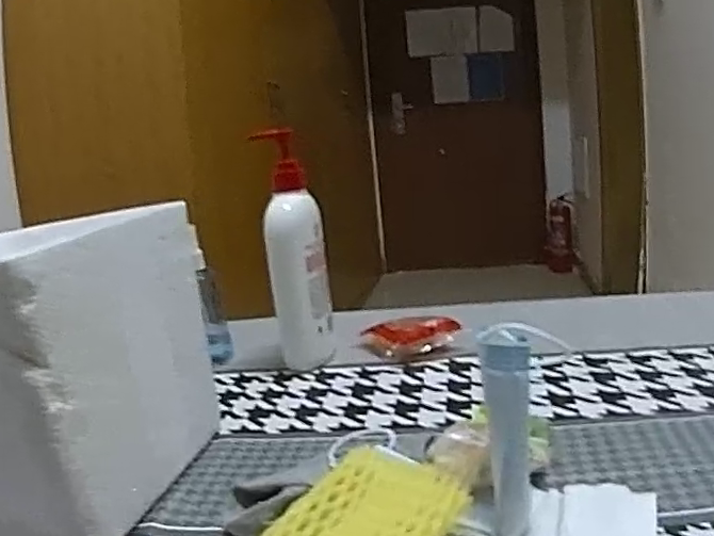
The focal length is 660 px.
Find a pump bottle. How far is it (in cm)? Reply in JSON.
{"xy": [298, 263], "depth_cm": 51.3}
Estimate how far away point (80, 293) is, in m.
0.29
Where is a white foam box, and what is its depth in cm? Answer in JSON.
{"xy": [37, 391], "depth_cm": 26.1}
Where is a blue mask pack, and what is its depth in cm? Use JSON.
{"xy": [508, 423], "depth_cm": 26.5}
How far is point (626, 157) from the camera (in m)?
2.77
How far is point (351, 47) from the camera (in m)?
3.39
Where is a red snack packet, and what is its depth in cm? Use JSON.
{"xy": [410, 333], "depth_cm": 54.5}
